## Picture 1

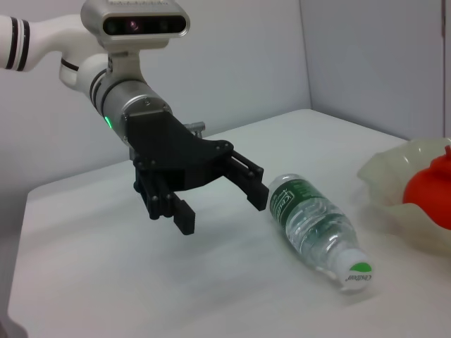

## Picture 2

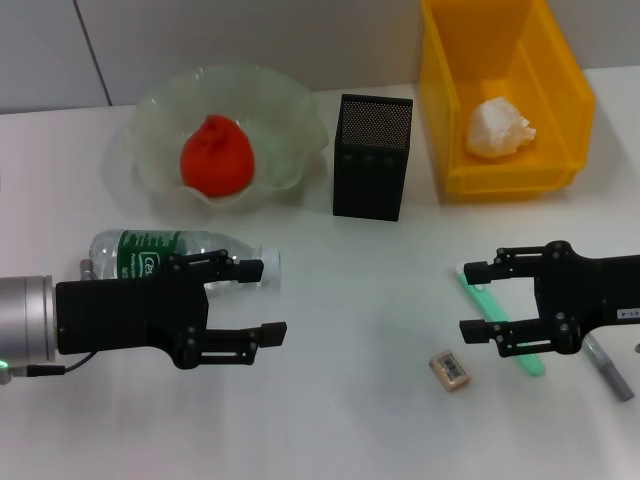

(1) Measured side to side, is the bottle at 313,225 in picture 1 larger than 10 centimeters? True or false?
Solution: false
